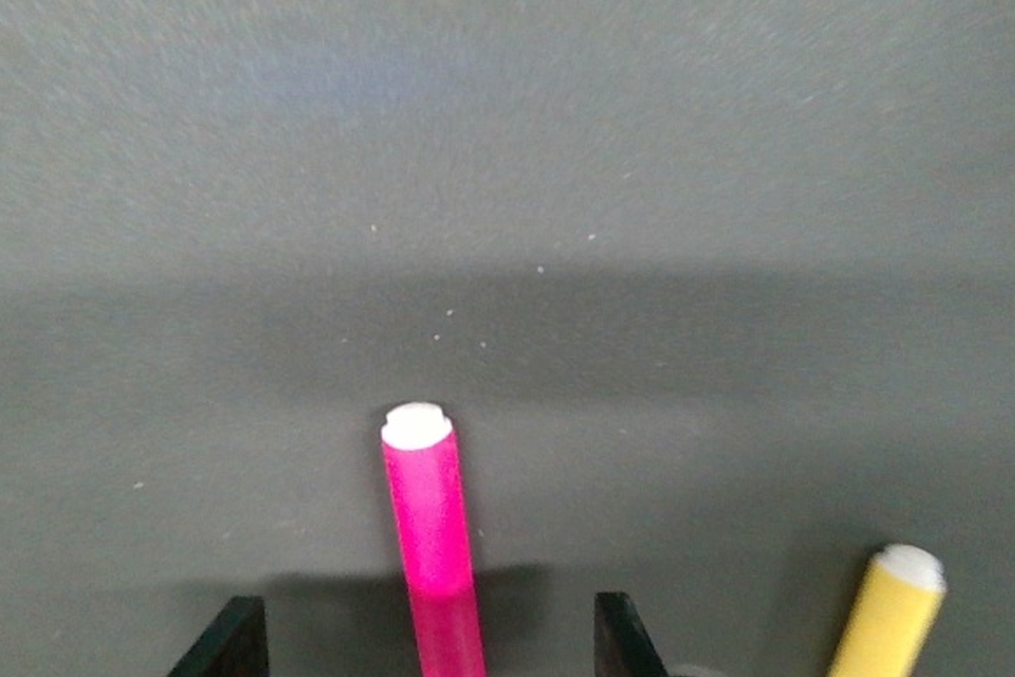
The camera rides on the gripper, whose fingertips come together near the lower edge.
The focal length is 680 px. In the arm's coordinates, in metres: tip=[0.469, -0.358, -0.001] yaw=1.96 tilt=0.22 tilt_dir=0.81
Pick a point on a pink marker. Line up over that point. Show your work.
Pink marker: at (437, 579)
Where the gripper would land: (432, 648)
Gap right in the picture ≈ 0.002 m
Gap up in the picture ≈ 0.021 m
Picture right, in the arm's axes = (cos(yaw), sin(yaw)) = (cos(1.96), sin(1.96)) = (-0.379, 0.925)
Picture up, in the arm's axes = (-sin(yaw), cos(yaw)) = (-0.925, -0.379)
Move = gap right * picture right + gap up * picture up = 0.002 * (-0.379, 0.925) + 0.021 * (-0.925, -0.379) = (-0.020, -0.006) m
Goal = tip + move = (0.469, -0.358) + (-0.020, -0.006) = (0.449, -0.364) m
Length of the move = sqrt((-0.020)^2 + (-0.006)^2) = 0.021 m
Lined up before moving (within 0.02 m)? 0.021 >= 0.02, so no
